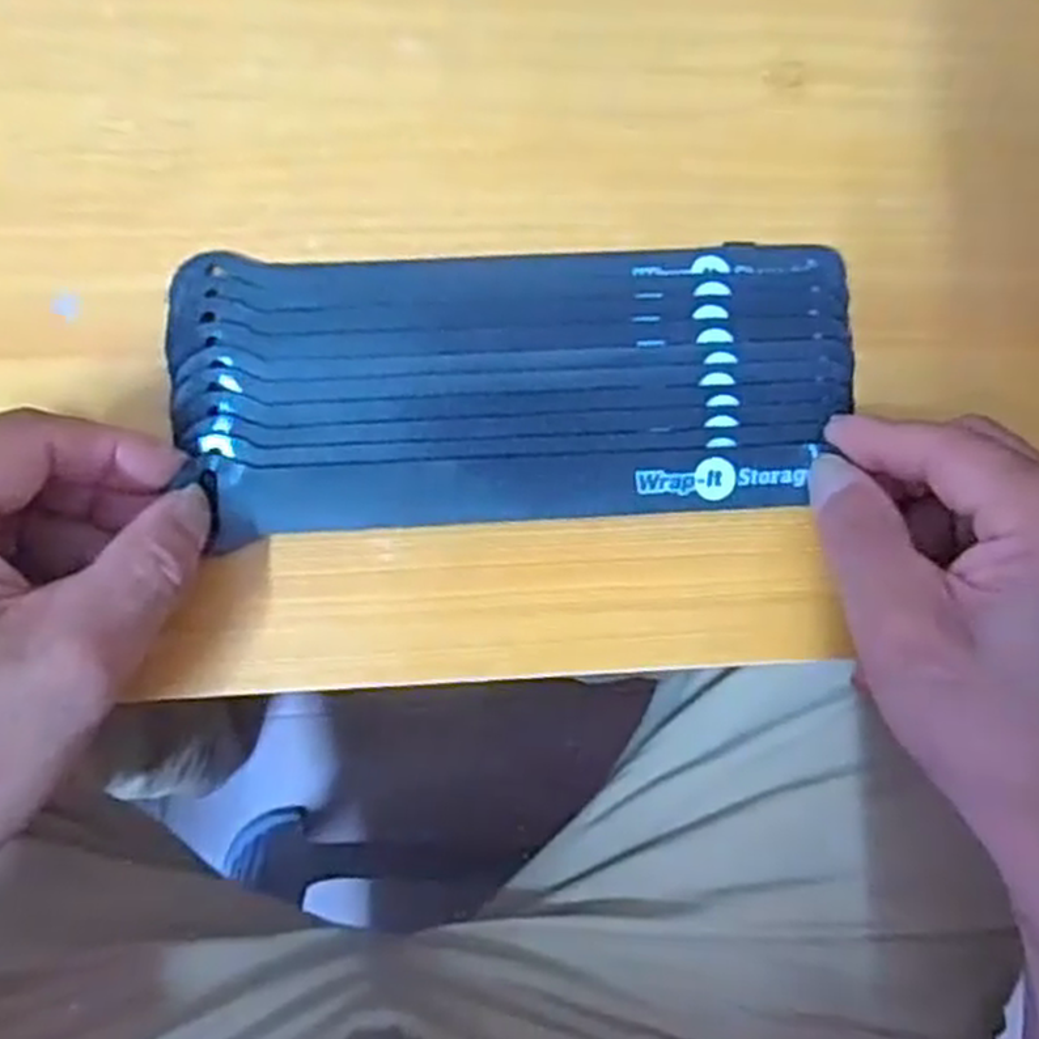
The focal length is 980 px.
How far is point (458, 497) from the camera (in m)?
0.286
